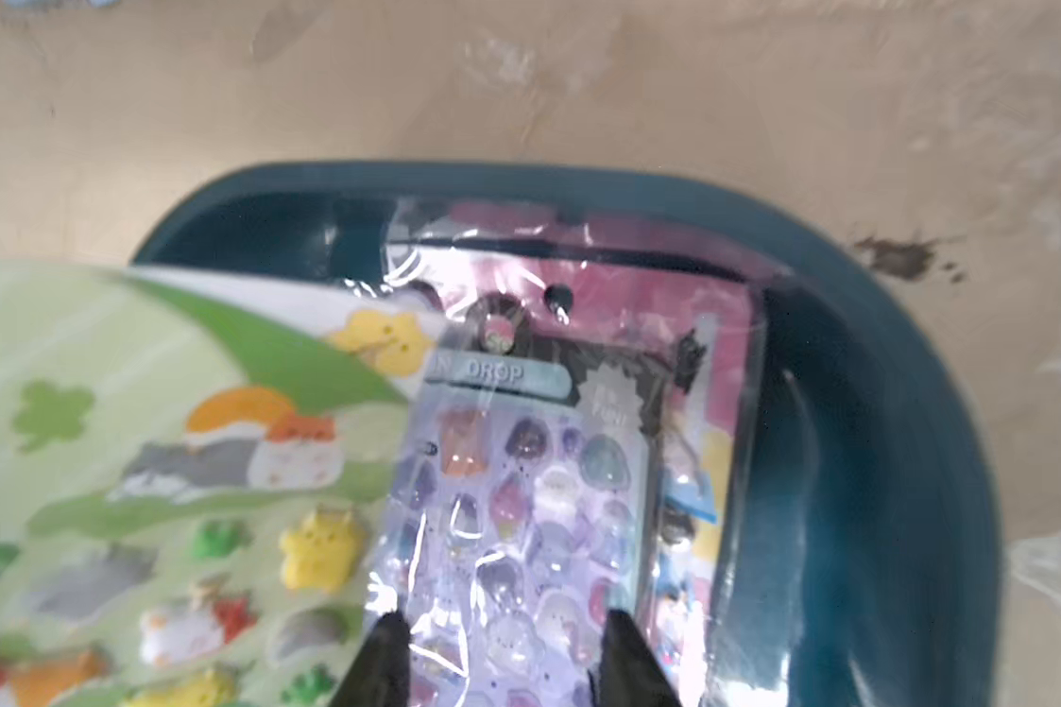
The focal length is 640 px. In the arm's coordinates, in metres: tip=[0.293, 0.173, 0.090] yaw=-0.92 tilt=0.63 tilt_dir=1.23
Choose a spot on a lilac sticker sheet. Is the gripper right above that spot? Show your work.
Lilac sticker sheet: pixel (520, 523)
Going straight down, the gripper lands at: (610, 533)
Gap right in the picture ≈ -0.024 m
Gap up in the picture ≈ 0.000 m
Picture right, in the arm's axes = (cos(yaw), sin(yaw)) = (cos(-0.92), sin(-0.92)) = (0.606, -0.796)
Picture up, in the arm's axes = (-sin(yaw), cos(yaw)) = (0.796, 0.606)
Move = gap right × picture right + gap up × picture up = -0.024 × (0.606, -0.796) + 0.000 × (0.796, 0.606) = (-0.015, 0.019) m
New position = tip + move = (0.293, 0.173) + (-0.015, 0.019) = (0.278, 0.192) m
Distance to move = √((-0.015)² + 0.019²) = 0.024 m
Lined up (within 0.02 m)? 0.024 ≥ 0.02, so no
